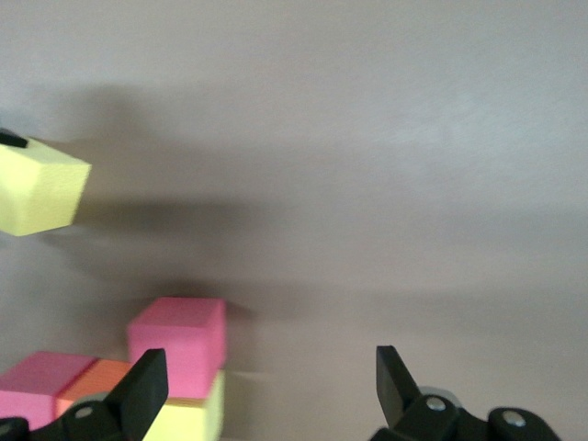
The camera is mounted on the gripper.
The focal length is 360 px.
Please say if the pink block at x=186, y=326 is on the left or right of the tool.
left
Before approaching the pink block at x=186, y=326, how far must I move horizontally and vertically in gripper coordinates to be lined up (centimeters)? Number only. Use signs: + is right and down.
[-7, 3]
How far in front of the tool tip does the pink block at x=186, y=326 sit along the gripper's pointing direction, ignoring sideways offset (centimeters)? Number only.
10
